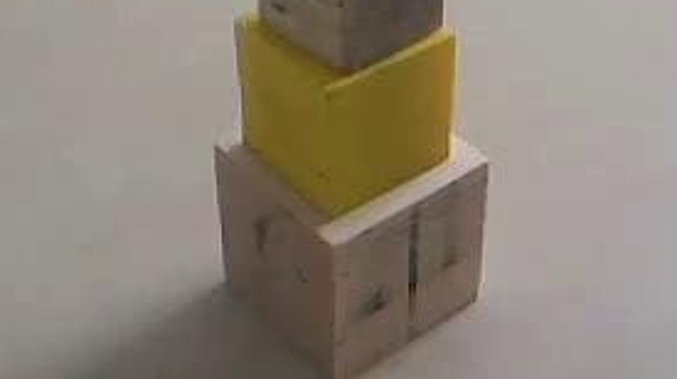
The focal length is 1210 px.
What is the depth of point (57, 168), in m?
0.599
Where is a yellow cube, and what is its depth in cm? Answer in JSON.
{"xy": [345, 136], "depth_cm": 43.3}
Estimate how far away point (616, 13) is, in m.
0.707
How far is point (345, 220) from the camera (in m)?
0.451
